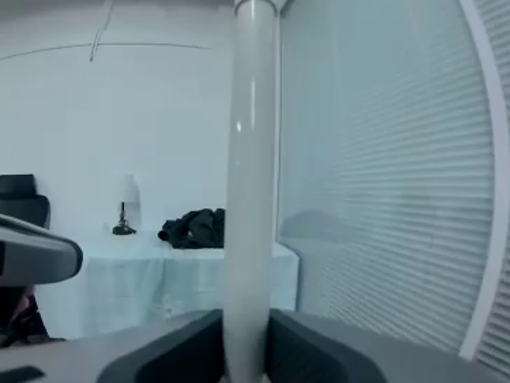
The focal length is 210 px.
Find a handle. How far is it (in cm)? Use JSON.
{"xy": [250, 179], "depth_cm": 9.3}
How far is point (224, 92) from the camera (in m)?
1.39
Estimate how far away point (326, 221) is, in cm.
85.0
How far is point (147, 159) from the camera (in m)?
1.32
